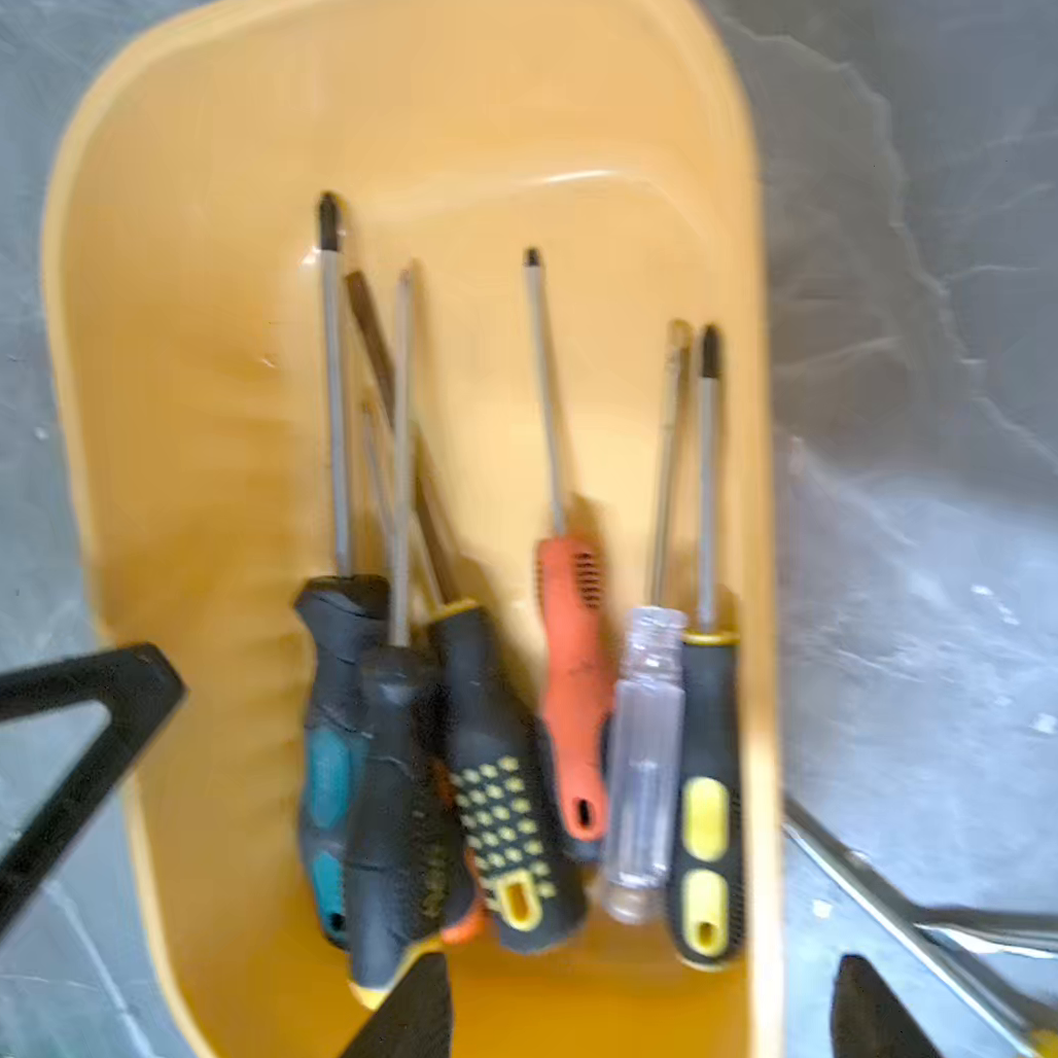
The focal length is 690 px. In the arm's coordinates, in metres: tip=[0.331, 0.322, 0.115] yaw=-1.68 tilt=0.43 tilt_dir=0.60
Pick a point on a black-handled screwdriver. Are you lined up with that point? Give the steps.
Black-handled screwdriver: at (707, 846)
Spot straight below the gripper: (710, 766)
Offset right in the image ≈ 0.000 m
Offset up in the image ≈ -0.019 m
Image right, in the arm's axes = (cos(yaw), sin(yaw)) = (cos(-1.68), sin(-1.68)) = (-0.109, -0.994)
Image up, in the arm's axes = (-sin(yaw), cos(yaw)) = (0.994, -0.109)
Move = offset right * image right + offset up * image up = 0.000 * (-0.109, -0.994) + (-0.019) * (0.994, -0.109) = (-0.019, 0.002) m
Target = tip + move = (0.331, 0.322) + (-0.019, 0.002) = (0.312, 0.324) m
Distance to move = sqrt((-0.019)^2 + 0.002^2) = 0.019 m
Lined up (within 0.02 m)? 0.019 < 0.02, so yes
